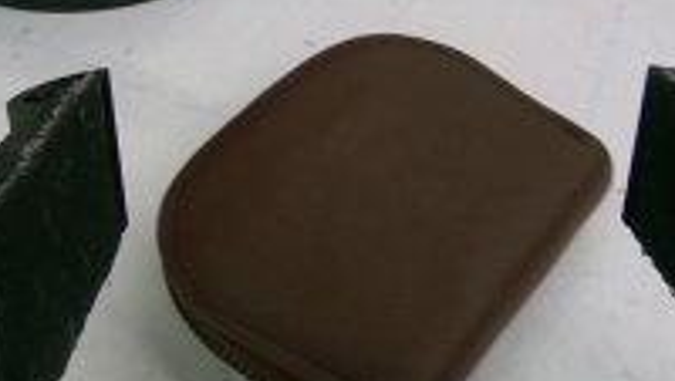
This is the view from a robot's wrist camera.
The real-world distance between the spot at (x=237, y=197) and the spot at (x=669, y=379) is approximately 11 cm.
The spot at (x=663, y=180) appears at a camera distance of 11 cm.
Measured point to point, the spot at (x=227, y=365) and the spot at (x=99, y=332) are 3 cm apart.
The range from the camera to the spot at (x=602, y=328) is 19 cm.
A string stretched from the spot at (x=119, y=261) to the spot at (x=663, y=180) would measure 14 cm.
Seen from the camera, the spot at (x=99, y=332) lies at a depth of 18 cm.
